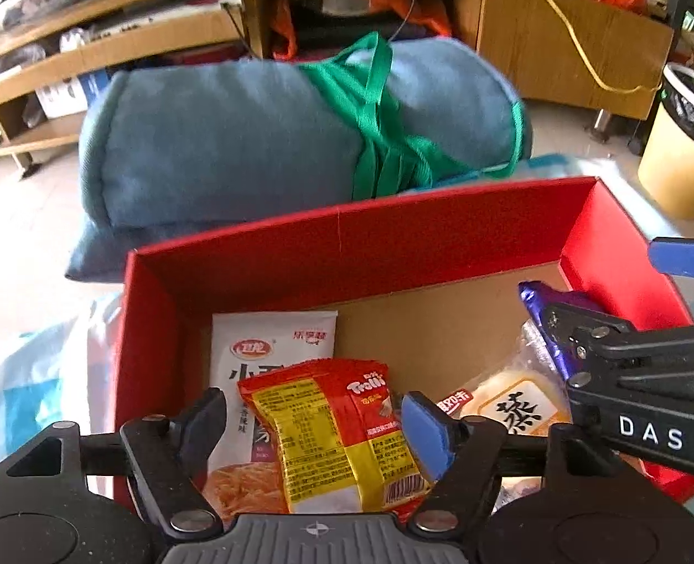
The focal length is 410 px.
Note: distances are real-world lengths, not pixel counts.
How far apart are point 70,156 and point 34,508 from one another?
3.657 feet

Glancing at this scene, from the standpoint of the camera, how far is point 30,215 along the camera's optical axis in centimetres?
75.0

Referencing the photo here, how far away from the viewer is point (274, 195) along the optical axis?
26.0 cm

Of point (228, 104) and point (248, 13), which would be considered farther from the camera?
point (248, 13)

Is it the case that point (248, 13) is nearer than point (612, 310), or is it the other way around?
point (612, 310)

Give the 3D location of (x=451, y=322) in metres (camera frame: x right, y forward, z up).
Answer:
(0.063, 0.242, -0.024)

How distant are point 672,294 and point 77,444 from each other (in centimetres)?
25.4

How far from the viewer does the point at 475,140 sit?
303mm

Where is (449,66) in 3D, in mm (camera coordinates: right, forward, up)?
(94, 328, 194)

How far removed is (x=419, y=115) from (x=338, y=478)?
0.26 metres

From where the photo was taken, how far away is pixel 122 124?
0.740 ft

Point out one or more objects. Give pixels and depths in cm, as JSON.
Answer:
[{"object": "red box", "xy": [373, 239], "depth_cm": 22.5}, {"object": "red-and-yellow Trolli packet", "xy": [333, 433], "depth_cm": 17.4}, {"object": "white snack packet", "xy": [257, 361], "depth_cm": 21.4}]

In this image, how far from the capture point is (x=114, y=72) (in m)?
0.72

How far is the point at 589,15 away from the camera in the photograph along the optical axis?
53.5 centimetres

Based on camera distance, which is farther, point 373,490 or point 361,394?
point 361,394

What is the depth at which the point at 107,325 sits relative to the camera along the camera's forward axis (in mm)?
250

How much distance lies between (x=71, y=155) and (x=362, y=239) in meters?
1.02

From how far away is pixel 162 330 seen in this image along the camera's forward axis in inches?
8.21
